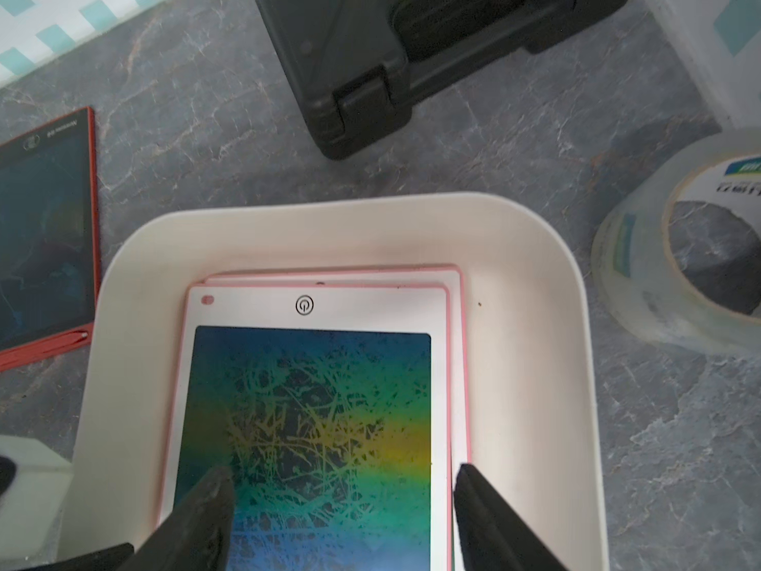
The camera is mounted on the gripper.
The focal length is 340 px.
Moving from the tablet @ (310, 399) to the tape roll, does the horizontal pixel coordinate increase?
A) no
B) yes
B

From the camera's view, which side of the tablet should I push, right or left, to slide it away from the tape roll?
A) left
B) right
B

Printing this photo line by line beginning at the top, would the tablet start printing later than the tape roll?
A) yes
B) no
A

